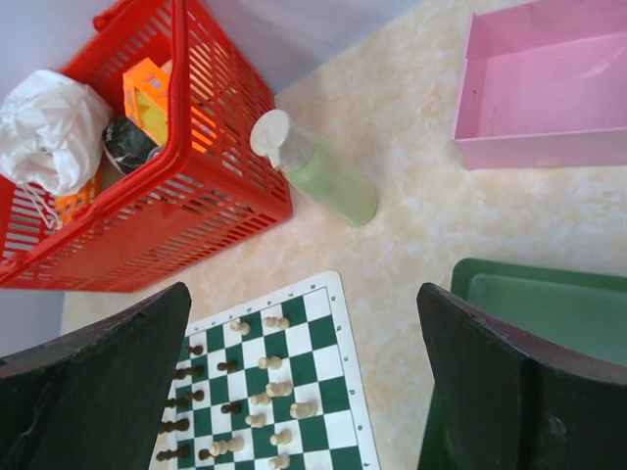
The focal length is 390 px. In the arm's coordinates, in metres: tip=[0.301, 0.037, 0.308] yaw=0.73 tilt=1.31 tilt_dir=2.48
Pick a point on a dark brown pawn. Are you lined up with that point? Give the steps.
Dark brown pawn: at (233, 408)
Where the gripper would land if lowered straight down: (471, 350)
Gap right in the picture ~ -0.305 m
Gap up in the picture ~ -0.059 m
Picture right, in the arm's axes = (cos(yaw), sin(yaw)) = (cos(0.73), sin(0.73)) = (0.745, 0.667)
Picture up, in the arm's axes = (-sin(yaw), cos(yaw)) = (-0.667, 0.745)
Move = gap right * picture right + gap up * picture up = -0.305 * (0.745, 0.667) + (-0.059) * (-0.667, 0.745) = (-0.188, -0.247) m
Goal = tip + move = (0.301, 0.037) + (-0.188, -0.247) = (0.113, -0.210) m
Distance to move = sqrt((-0.188)**2 + (-0.247)**2) = 0.310 m
Lined up (within 0.02 m)? 0.310 >= 0.02, so no
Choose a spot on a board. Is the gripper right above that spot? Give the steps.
Board: at (316, 352)
Where the gripper would land if lowered straight down: (471, 350)
Gap right in the picture ~ -0.182 m
Gap up in the picture ~ 0.008 m
Picture right, in the arm's axes = (cos(yaw), sin(yaw)) = (cos(0.73), sin(0.73)) = (0.745, 0.667)
Picture up, in the arm's axes = (-sin(yaw), cos(yaw)) = (-0.667, 0.745)
Move = gap right * picture right + gap up * picture up = -0.182 * (0.745, 0.667) + 0.008 * (-0.667, 0.745) = (-0.141, -0.115) m
Goal = tip + move = (0.301, 0.037) + (-0.141, -0.115) = (0.160, -0.078) m
Distance to move = sqrt((-0.141)**2 + (-0.115)**2) = 0.182 m
Lined up (within 0.02 m)? 0.182 >= 0.02, so no
